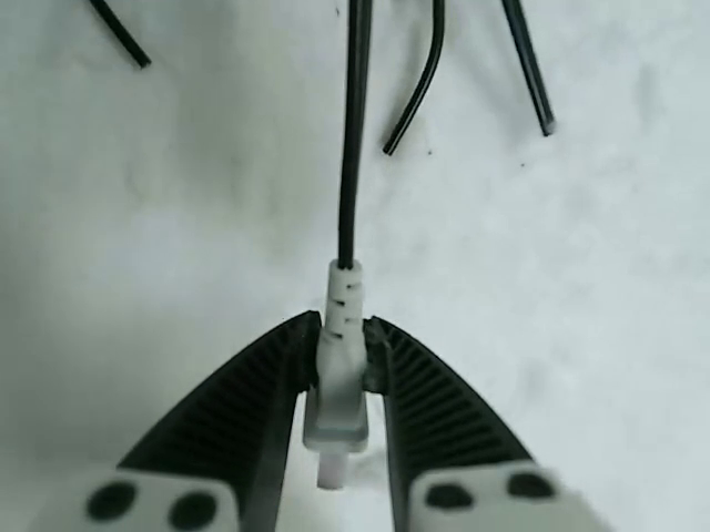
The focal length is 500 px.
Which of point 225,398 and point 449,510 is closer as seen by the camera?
point 449,510

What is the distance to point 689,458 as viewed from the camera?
0.596 feet

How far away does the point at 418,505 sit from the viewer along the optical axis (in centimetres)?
7.2

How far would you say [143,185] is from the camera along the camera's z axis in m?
0.158

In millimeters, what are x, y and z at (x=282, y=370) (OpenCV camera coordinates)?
(-14, 24, 107)

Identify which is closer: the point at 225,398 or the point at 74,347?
the point at 225,398

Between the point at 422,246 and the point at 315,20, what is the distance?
0.243ft

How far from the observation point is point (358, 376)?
117 millimetres

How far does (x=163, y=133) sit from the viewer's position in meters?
0.153

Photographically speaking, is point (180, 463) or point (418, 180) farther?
point (418, 180)

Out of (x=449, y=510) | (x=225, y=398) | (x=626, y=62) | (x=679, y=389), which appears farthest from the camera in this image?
(x=679, y=389)

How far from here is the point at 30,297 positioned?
6.66 inches

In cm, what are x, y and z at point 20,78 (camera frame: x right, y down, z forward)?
(-9.7, -5.4, 14.9)

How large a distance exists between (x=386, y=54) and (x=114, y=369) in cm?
13.8

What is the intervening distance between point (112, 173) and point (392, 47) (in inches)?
3.66

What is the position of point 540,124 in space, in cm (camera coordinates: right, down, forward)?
(5.7, -4.0, 15.0)

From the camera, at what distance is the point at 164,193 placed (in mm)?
158

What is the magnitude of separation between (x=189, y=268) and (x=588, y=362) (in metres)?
0.138

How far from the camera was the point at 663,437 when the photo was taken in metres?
0.180

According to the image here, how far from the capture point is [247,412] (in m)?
0.095

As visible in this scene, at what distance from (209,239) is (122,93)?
0.050 meters

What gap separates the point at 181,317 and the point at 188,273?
16mm

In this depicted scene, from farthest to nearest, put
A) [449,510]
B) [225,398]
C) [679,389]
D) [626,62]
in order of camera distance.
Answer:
1. [679,389]
2. [626,62]
3. [225,398]
4. [449,510]
